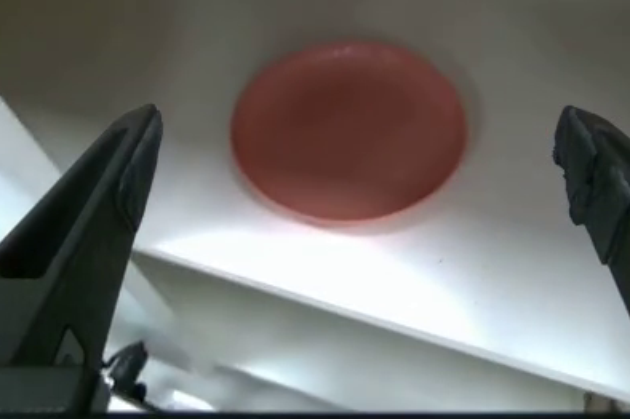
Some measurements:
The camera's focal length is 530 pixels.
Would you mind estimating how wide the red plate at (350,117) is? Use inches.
6.2 in.
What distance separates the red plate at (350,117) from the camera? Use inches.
14.4 in.
